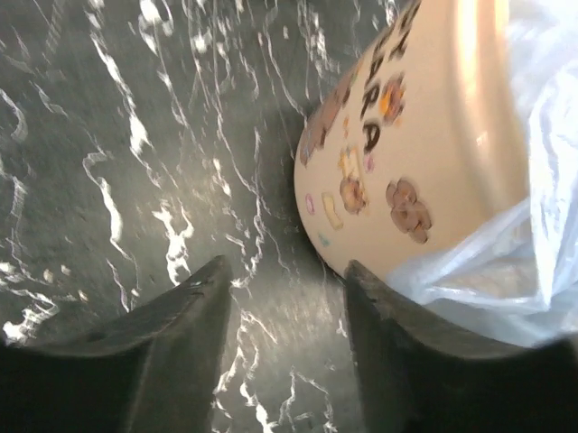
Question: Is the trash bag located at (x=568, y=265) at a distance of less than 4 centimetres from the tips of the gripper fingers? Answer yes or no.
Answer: No

